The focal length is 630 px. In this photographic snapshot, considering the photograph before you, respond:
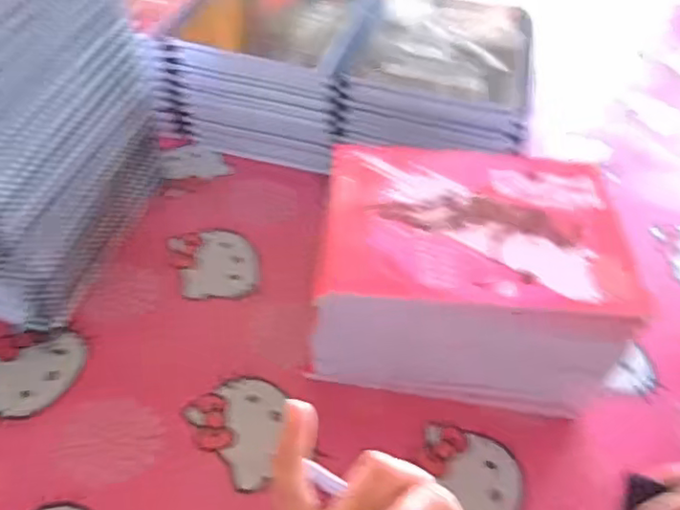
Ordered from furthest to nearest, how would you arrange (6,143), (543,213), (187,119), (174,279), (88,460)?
1. (187,119)
2. (174,279)
3. (543,213)
4. (88,460)
5. (6,143)

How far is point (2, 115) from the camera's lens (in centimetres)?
35.6

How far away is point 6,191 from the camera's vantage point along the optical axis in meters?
0.377

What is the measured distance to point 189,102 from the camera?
614 millimetres

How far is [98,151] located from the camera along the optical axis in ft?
1.536

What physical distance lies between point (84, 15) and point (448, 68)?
30.8cm

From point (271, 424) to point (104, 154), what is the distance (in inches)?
9.49

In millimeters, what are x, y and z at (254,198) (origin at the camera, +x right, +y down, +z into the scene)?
(-81, -53, 590)

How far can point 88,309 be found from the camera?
483 mm

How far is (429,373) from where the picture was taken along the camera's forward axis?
0.455m

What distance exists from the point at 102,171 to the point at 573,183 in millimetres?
357

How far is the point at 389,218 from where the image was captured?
0.431 meters

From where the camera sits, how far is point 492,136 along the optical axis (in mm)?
546

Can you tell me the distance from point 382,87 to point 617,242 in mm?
234

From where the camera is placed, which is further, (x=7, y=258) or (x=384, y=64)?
(x=384, y=64)

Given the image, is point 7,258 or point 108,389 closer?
point 7,258

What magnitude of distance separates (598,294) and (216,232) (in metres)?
0.318

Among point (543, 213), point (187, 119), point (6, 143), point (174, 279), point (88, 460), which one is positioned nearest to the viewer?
point (6, 143)

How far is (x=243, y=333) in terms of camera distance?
0.491 meters

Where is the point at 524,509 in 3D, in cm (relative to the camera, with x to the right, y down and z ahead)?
(12.0, 16.5, 41.7)

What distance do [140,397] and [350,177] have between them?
218 millimetres

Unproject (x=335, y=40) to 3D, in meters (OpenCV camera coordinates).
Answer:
(-0.005, -0.196, 0.575)

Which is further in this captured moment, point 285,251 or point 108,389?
point 285,251
